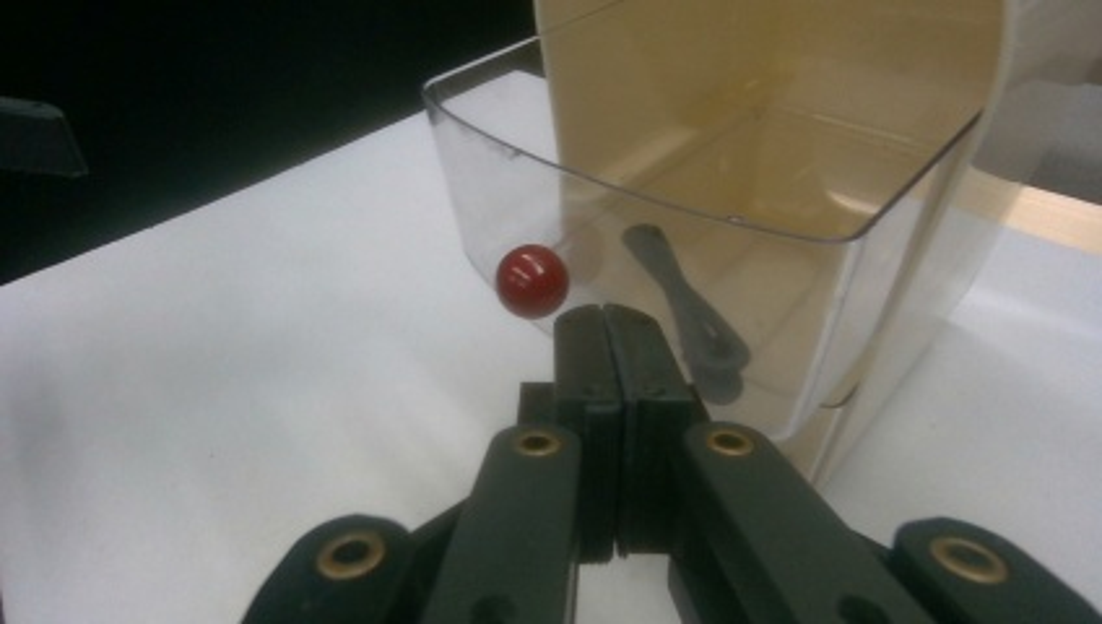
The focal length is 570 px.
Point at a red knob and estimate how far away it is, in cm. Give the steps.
Position in the image: (534, 282)
Edge pixels: (532, 245), (532, 318)
Span in pixels = 318 - 245 = 73 px
True span ≈ 1.6 cm
Depth = focal length × true span / span in pixels = 570 × 1.6 / 73 = 12.5 cm
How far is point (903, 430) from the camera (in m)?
0.25
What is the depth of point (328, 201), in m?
0.43
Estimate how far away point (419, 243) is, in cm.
38.5
